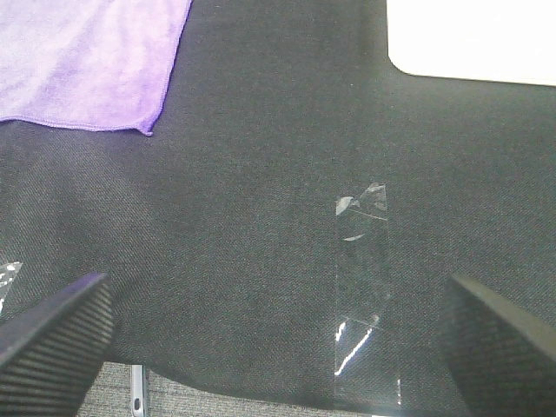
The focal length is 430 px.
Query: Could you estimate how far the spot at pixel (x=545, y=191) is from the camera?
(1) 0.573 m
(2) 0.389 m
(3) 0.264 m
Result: 2
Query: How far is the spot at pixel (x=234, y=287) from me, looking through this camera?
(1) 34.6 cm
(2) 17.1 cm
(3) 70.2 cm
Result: 1
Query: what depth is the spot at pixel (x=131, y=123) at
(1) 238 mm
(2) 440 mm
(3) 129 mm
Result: 2
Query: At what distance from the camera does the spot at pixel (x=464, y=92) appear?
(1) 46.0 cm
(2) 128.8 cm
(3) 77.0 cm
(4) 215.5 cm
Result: 1
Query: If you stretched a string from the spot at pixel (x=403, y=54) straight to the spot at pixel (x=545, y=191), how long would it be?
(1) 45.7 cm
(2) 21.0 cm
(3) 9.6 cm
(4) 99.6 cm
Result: 2
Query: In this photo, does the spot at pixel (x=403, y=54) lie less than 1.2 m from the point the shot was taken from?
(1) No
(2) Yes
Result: 2
